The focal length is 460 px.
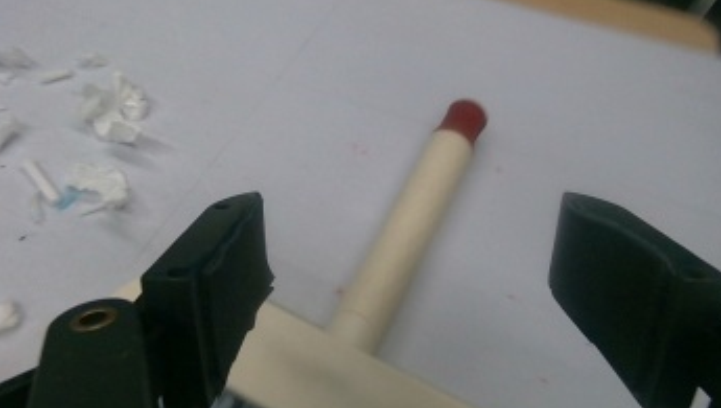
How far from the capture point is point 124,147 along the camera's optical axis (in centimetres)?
22.8

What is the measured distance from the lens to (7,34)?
0.897ft

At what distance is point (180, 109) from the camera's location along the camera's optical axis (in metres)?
0.246

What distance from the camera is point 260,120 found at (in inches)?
9.63

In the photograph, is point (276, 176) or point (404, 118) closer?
point (276, 176)

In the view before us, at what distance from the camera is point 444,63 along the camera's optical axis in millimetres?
284

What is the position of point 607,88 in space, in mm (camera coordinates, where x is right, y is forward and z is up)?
(155, 281, 72)

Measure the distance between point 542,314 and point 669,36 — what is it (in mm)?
261

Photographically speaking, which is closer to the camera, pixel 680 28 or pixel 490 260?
pixel 490 260

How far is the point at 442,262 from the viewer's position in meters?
0.202

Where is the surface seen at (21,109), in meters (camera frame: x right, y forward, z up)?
(-0.175, 0.238, 0.049)

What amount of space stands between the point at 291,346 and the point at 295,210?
0.067m

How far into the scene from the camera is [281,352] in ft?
0.548

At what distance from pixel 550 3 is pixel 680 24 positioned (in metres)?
0.099

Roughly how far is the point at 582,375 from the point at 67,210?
22.9 centimetres

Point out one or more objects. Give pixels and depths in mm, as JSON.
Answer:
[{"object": "brush handle", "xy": [406, 235], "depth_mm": 204}]

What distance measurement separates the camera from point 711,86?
0.291 metres

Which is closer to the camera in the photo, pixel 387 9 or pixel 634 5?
pixel 387 9
